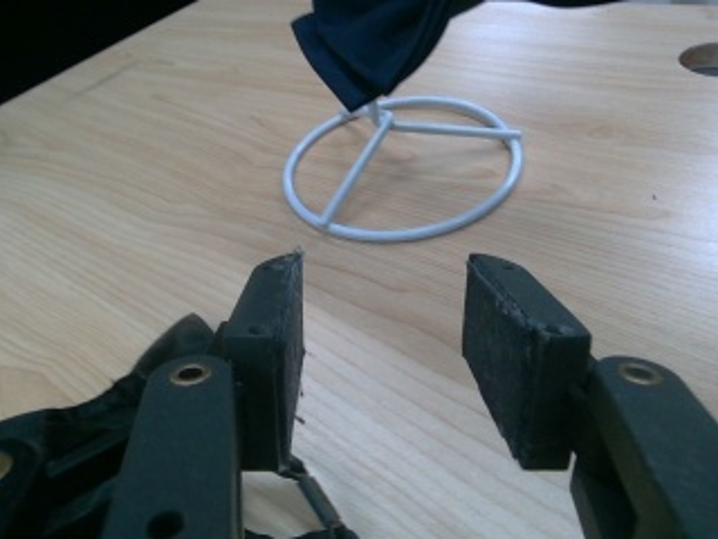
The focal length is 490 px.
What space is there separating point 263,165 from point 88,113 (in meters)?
0.210

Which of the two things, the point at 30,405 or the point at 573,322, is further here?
the point at 30,405

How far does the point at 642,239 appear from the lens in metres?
0.218

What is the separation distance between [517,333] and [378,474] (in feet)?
0.354

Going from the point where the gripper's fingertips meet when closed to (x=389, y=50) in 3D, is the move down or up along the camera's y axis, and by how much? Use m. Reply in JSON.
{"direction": "up", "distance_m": 0.077}

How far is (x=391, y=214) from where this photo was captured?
0.255 meters

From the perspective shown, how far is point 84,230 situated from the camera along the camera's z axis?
29.0 centimetres

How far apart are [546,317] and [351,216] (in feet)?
0.623

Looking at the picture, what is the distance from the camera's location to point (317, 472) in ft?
0.553

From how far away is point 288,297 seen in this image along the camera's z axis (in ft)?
0.280

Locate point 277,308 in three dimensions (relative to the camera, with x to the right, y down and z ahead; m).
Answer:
(-0.013, 0.006, 0.080)

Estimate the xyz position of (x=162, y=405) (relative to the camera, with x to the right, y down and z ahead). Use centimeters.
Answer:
(-2.5, 1.8, 6.2)

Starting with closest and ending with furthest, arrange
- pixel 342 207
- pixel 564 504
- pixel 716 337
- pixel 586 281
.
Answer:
1. pixel 564 504
2. pixel 716 337
3. pixel 586 281
4. pixel 342 207

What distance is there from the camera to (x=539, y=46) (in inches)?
14.18

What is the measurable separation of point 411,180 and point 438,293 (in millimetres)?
83

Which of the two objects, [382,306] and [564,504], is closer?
[564,504]

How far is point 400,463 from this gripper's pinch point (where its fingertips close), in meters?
0.081

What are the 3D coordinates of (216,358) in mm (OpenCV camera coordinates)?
(-21, 13, 72)

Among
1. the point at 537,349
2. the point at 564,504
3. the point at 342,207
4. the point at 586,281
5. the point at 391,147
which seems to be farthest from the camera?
the point at 391,147

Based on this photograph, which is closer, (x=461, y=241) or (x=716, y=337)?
(x=716, y=337)

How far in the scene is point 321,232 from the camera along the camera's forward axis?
0.254 meters

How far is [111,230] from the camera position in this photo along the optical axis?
286mm

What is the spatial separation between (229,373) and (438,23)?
136mm

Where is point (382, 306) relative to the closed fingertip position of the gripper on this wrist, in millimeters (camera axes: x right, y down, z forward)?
(4, 10, 102)

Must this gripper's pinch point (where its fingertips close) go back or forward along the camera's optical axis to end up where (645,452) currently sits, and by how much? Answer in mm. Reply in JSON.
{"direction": "back", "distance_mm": 57}

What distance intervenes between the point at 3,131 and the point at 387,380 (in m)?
0.425

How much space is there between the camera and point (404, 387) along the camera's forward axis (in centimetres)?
18.6
